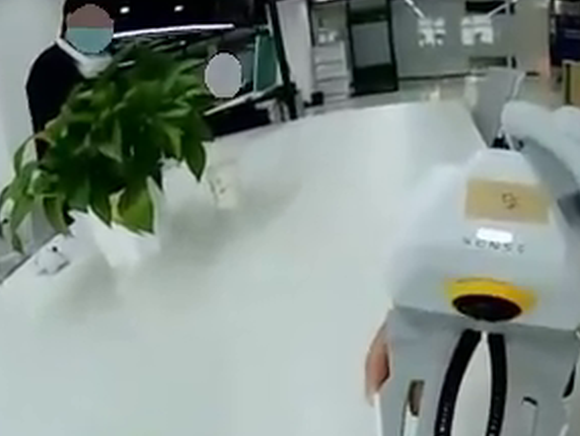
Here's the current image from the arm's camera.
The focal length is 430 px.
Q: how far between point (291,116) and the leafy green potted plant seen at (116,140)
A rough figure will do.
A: Roughly 148 centimetres.
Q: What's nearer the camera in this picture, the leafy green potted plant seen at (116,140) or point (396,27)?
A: The leafy green potted plant seen at (116,140) is in front.
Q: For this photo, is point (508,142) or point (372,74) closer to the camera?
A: Looks like point (508,142).
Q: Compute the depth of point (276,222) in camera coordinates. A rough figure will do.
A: Close to 69 centimetres.
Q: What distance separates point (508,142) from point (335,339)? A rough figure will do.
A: About 27 centimetres, straight-line.
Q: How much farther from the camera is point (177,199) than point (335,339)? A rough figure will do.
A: Roughly 64 centimetres farther from the camera.
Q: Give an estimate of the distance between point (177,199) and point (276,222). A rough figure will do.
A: 42 centimetres
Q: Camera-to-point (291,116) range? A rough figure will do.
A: Point (291,116) sits about 196 centimetres away.
